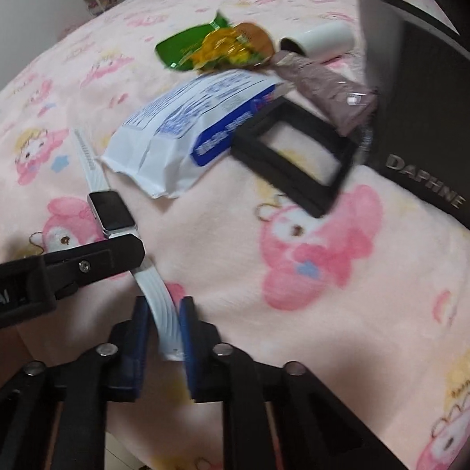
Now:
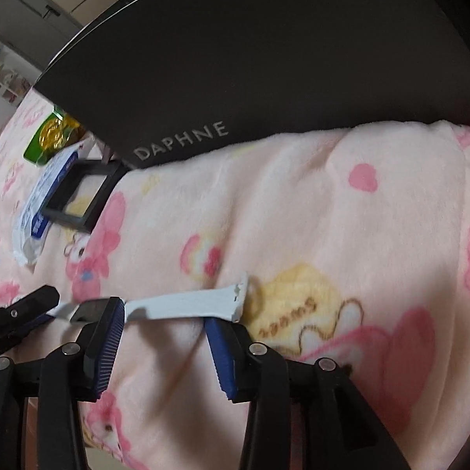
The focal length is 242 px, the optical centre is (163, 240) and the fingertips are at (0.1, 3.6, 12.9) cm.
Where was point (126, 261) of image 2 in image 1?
[376, 283]
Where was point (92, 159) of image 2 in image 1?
[308, 111]
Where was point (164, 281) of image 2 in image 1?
[418, 326]
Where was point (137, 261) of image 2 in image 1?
[393, 292]
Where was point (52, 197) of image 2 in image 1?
[247, 120]
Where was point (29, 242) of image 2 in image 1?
[179, 163]
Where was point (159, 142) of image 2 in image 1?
[418, 168]
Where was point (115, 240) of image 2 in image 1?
[366, 247]
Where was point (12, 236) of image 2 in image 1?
[111, 136]
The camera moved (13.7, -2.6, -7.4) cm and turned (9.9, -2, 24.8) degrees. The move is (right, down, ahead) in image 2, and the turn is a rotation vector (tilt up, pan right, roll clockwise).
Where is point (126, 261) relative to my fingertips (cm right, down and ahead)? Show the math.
Same point in image 1: (376, 283)
Lens distortion: too large to triangulate
Estimated depth ≈ 15.2 cm
Right of the camera = (x − centre x) × depth ÷ focal length = (126 − 163) × 15.2 ÷ 242 = -2.3 cm
Down from the camera = (y − centre y) × depth ÷ focal length = (261 − 240) × 15.2 ÷ 242 = 1.3 cm
Offset = (right, down, depth) − fingertips = (-2.3, 1.3, 15.2) − (0.1, 3.6, 12.9) = (-2.4, -2.3, 2.3) cm
If I closed now, would that point be between the fingertips? no
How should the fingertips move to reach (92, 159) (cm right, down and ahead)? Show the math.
Same point in image 1: (308, 111)
Lens distortion: too large to triangulate
Estimated depth ≈ 21.8 cm
Right of the camera ≈ -6.9 cm
Down from the camera ≈ -7.9 cm
Offset = (right, down, depth) − fingertips = (-6.9, -7.9, 21.8) − (0.1, 3.6, 12.9) = (-7.0, -11.5, 8.9) cm
If I closed now, would that point be between the fingertips? no
